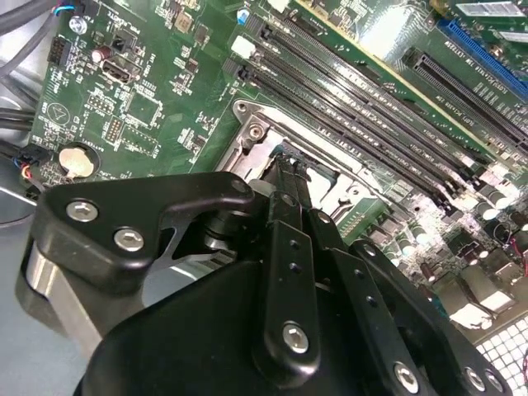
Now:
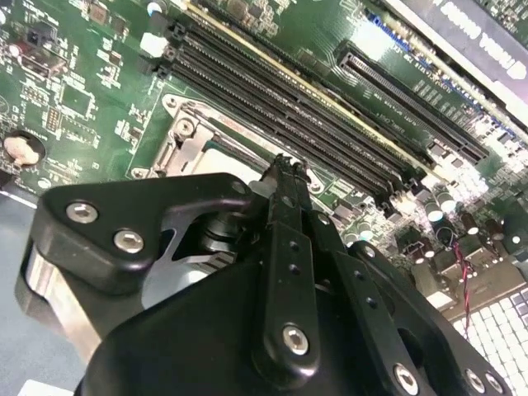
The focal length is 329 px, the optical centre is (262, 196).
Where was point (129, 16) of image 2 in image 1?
[212, 24]
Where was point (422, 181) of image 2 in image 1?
[482, 179]
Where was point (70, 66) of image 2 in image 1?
[143, 74]
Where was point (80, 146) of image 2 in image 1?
[138, 157]
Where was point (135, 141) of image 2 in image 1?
[197, 150]
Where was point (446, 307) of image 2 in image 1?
[505, 307]
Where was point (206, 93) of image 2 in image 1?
[280, 98]
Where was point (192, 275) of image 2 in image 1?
hidden
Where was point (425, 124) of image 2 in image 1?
[487, 122]
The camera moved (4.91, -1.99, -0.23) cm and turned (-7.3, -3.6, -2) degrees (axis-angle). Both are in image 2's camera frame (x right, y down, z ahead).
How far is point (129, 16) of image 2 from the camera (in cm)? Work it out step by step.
Match in image 1: (212, 24)
Lens distortion: small
Corrected for the turn = (212, 24) rotated by (7.3, 3.6, 2) degrees = (237, -33)
Shift in x = 237 − 129 = 108 px
Pixels from centre = 237 − 262 = -25 px
Depth = (focal length × move right − pixels from centre × move ahead) / shift = (329 × 4.91 − (-25) × (-0.23)) / 108 = (1615.39 − 5.75) / 108 = 1609.64 / 108 = 14.9 cm
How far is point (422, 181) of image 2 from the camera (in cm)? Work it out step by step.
Match in image 1: (482, 179)
Lens distortion: small
Corrected for the turn = (482, 179) rotated by (7.3, 3.6, 2) degrees = (518, 143)
Shift in x = 518 − 422 = 96 px
Pixels from centre = 518 − 262 = 256 px
Depth = (focal length × move right − pixels from centre × move ahead) / shift = (329 × 4.91 − 256 × (-0.23)) / 96 = (1615.39 − (-58.88)) / 96 = 1674.27 / 96 = 17.4 cm
